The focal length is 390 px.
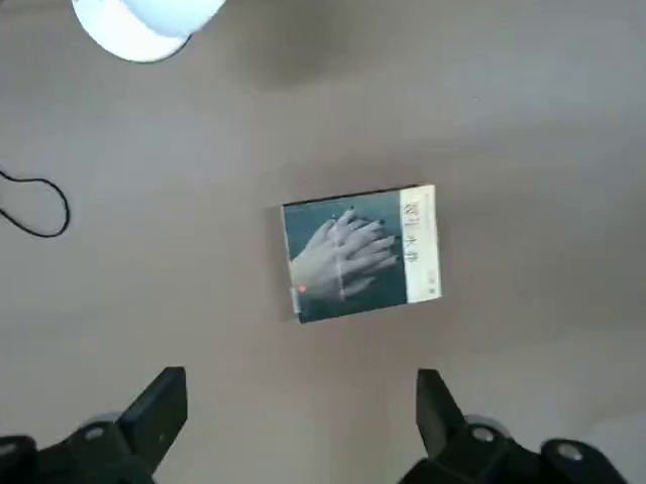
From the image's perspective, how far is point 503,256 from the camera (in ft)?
1.91

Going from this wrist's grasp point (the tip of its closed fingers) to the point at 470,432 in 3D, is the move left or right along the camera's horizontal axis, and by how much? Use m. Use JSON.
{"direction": "right", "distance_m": 0.044}

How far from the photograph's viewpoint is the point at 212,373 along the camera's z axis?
57.8 cm

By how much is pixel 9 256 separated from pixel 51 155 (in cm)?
14.9

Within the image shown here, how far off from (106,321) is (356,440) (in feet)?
1.38

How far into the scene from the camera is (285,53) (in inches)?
19.29

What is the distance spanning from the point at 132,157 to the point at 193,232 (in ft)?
0.40

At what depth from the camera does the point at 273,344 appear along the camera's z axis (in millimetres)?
578

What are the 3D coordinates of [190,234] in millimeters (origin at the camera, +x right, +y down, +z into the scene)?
(-182, -18, 529)

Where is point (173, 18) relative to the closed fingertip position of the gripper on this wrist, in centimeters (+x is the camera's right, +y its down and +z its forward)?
(-8.4, -19.0, 8.0)

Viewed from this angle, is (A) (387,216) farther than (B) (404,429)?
No

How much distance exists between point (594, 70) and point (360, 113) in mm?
328

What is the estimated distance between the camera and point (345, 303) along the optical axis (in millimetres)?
541

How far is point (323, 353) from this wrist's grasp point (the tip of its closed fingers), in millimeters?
446

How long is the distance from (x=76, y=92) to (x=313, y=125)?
11.59 inches

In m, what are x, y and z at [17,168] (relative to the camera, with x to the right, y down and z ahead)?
(-0.388, -0.100, 0.490)

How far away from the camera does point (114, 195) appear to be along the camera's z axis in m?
0.51

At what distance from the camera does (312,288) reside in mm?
527

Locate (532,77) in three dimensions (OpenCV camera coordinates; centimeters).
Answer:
(28.1, -23.1, 52.5)

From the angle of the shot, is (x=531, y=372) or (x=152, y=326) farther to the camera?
(x=531, y=372)

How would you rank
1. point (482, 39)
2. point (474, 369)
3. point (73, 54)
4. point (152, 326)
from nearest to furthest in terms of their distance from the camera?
point (73, 54), point (482, 39), point (152, 326), point (474, 369)

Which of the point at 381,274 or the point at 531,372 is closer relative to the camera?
the point at 381,274

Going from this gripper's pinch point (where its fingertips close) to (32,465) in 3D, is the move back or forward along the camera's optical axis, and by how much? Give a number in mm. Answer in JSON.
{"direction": "back", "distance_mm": 64}

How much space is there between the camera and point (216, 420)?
596 millimetres

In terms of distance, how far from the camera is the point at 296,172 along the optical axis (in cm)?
52.6

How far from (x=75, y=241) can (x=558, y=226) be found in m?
0.68

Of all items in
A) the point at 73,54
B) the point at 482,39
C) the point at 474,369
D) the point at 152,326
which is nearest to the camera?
the point at 73,54
